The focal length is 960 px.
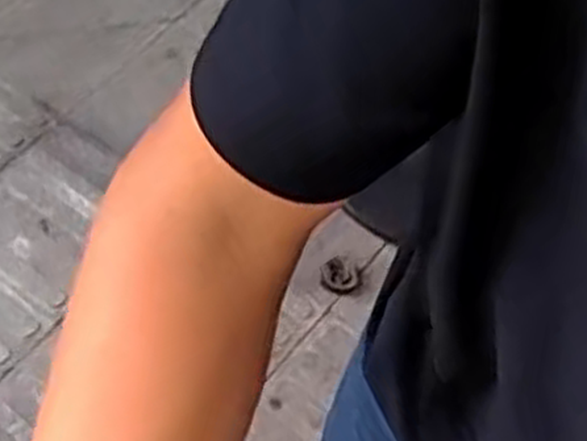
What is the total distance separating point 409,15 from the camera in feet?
0.890

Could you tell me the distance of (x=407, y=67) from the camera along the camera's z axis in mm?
277

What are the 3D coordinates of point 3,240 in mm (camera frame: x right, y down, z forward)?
(-472, 32, 1542)

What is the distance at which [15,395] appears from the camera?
1.370 m

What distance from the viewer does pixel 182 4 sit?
6.010 ft

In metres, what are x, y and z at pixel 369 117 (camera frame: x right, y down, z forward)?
(0.023, -0.031, 0.292)

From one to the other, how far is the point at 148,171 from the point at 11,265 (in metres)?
1.188

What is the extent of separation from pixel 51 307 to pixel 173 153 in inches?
44.37

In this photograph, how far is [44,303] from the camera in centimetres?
142.5

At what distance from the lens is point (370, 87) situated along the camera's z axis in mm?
286

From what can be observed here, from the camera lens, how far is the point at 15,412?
135.9 centimetres

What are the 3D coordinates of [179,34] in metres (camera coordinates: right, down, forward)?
(-0.215, -0.350, 1.808)

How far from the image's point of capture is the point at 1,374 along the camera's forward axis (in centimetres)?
138.5

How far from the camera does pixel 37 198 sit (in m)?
1.586
